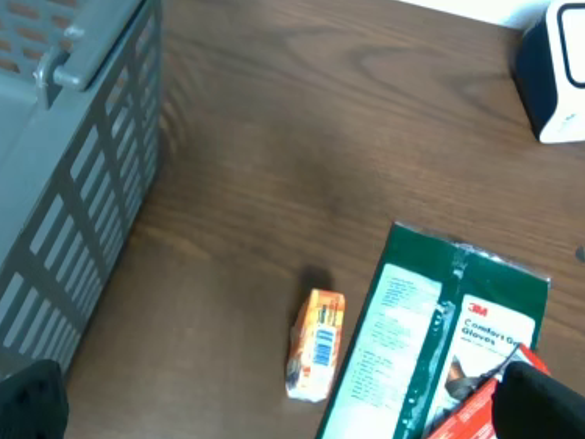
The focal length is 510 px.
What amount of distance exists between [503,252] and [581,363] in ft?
0.37

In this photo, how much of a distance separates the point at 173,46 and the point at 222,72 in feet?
0.19

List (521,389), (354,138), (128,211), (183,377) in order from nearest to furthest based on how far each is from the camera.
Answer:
(521,389) → (128,211) → (183,377) → (354,138)

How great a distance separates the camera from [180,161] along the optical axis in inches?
18.17

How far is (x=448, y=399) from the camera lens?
0.39m

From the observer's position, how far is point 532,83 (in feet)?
1.71

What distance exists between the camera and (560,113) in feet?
1.59

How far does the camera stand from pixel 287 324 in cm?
41.9

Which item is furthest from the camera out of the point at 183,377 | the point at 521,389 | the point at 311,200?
the point at 311,200

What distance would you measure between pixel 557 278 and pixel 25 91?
1.698 feet

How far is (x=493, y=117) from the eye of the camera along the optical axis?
1.745 feet

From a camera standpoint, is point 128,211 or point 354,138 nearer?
point 128,211

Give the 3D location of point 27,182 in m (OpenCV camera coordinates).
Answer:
(-0.093, -0.013, 0.173)

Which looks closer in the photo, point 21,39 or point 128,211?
point 128,211

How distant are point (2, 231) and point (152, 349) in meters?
0.25

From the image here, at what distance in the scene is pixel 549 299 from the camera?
46.1cm

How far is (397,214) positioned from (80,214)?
0.30 meters

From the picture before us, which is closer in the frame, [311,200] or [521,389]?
[521,389]

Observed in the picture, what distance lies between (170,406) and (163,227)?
146 millimetres

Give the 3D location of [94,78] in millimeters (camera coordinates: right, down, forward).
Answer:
(-77, -55, 194)

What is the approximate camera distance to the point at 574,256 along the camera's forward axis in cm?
48.2

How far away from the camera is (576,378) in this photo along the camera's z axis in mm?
437

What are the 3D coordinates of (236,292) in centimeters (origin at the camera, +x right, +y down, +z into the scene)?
(-4.7, 6.1, 42.2)
